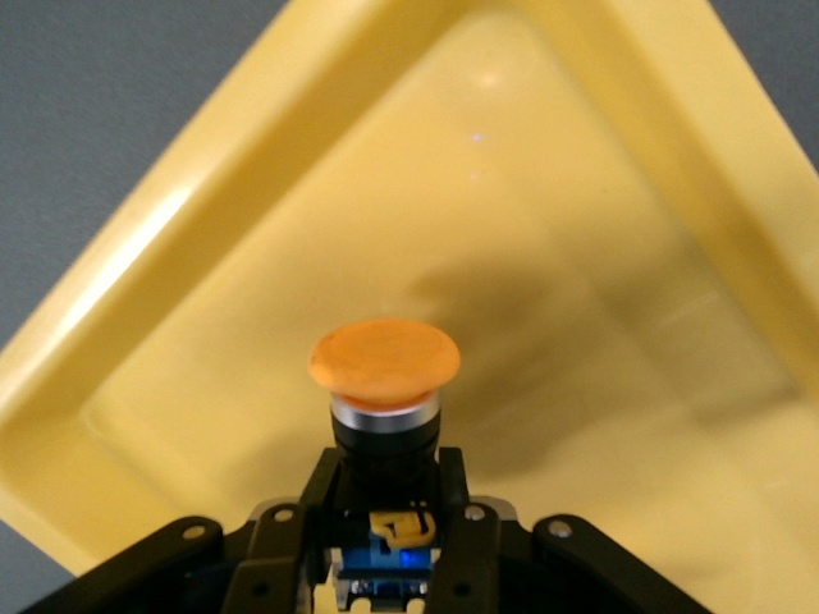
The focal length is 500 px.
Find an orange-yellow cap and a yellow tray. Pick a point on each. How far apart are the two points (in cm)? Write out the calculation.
Orange-yellow cap: pixel (379, 363), depth ~ 12.3 cm
Yellow tray: pixel (570, 184), depth ~ 14.0 cm
Offset across the image ~ 7.2 cm
Depth offset = 14.0 - 12.3 = 1.7 cm
Distance = sqrt(offset across the image**2 + depth offset**2) = sqrt(7.2**2 + 1.7**2) = 7.4 cm
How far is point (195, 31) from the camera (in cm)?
13.9
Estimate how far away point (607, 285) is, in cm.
14.9
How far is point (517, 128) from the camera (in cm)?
13.7
